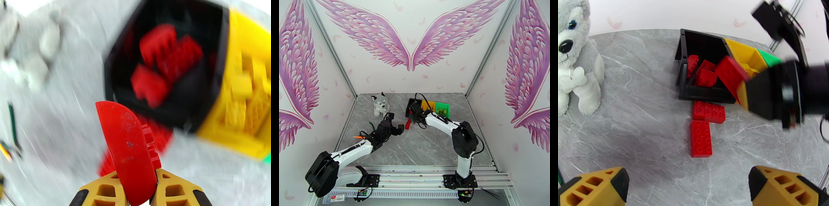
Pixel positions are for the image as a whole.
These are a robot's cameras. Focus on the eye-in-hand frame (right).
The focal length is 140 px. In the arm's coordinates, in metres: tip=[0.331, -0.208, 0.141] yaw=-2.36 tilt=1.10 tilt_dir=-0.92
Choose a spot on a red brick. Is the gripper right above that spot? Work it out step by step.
Red brick: at (730, 74)
Where the gripper would land: (668, 184)
Gap right in the image ≈ 0.062 m
Gap up in the image ≈ 0.135 m
Image right, in the arm's axes = (cos(yaw), sin(yaw)) = (cos(-2.36), sin(-2.36)) = (-0.710, -0.704)
Image up, in the arm's axes = (-sin(yaw), cos(yaw)) = (0.704, -0.710)
Move = gap right * image right + gap up * image up = 0.062 * (-0.710, -0.704) + 0.135 * (0.704, -0.710) = (0.051, -0.139) m
Target = tip + move = (0.331, -0.208) + (0.051, -0.139) = (0.382, -0.347) m
Length of the move = sqrt(0.051^2 + (-0.139)^2) = 0.148 m
Lined up (within 0.02 m)? 0.148 >= 0.02, so no
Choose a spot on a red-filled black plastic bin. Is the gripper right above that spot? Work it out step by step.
Red-filled black plastic bin: at (703, 94)
Where the gripper would land: (668, 184)
Gap right in the image ≈ 0.050 m
Gap up in the image ≈ 0.160 m
Image right, in the arm's axes = (cos(yaw), sin(yaw)) = (cos(-2.36), sin(-2.36)) = (-0.710, -0.704)
Image up, in the arm's axes = (-sin(yaw), cos(yaw)) = (0.704, -0.710)
Move = gap right * image right + gap up * image up = 0.050 * (-0.710, -0.704) + 0.160 * (0.704, -0.710) = (0.077, -0.149) m
Target = tip + move = (0.331, -0.208) + (0.077, -0.149) = (0.408, -0.357) m
Length of the move = sqrt(0.077^2 + (-0.149)^2) = 0.168 m
Lined up (within 0.02 m)? 0.168 >= 0.02, so no
